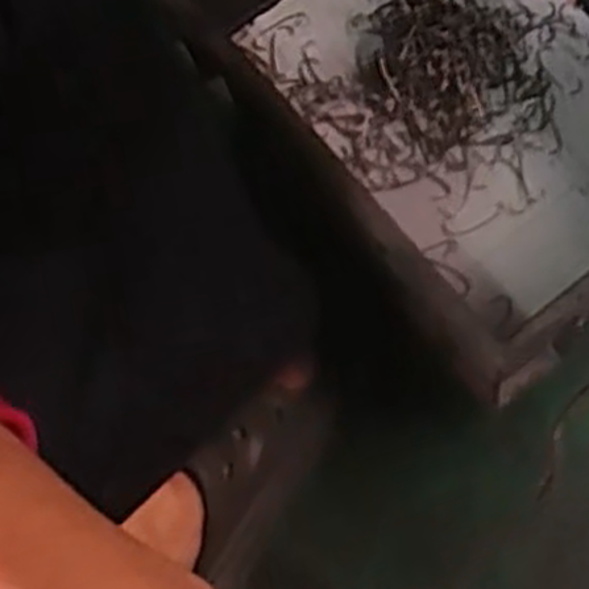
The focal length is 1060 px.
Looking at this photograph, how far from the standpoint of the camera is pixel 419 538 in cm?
59.2

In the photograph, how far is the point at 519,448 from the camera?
608mm

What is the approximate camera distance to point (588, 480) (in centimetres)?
60.5

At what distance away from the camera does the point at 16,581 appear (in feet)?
0.72

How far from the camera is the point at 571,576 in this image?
1.930ft

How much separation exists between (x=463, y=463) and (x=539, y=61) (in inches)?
10.67

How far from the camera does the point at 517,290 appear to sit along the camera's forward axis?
0.63 m

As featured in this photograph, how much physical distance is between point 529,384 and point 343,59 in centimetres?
25.0

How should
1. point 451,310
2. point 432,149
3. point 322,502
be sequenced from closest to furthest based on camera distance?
point 451,310
point 322,502
point 432,149

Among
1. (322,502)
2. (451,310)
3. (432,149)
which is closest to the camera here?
(451,310)

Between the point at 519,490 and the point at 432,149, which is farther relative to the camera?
the point at 432,149

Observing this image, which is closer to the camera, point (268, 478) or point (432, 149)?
point (268, 478)

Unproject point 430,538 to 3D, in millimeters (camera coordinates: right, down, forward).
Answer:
(76, 134, 592)

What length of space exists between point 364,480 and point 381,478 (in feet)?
0.03

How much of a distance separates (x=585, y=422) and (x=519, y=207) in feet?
0.45

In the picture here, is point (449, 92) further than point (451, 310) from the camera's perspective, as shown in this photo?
Yes

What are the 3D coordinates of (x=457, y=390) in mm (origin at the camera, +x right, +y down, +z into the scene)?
(94, 55, 608)

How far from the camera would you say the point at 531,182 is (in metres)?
0.66

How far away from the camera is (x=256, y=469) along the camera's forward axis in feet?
1.86

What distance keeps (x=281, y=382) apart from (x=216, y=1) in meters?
0.27

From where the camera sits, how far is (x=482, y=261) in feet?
2.10

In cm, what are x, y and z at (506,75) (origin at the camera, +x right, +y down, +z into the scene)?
(14.0, -14.4, 68.1)

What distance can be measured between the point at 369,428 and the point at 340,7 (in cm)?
29.6
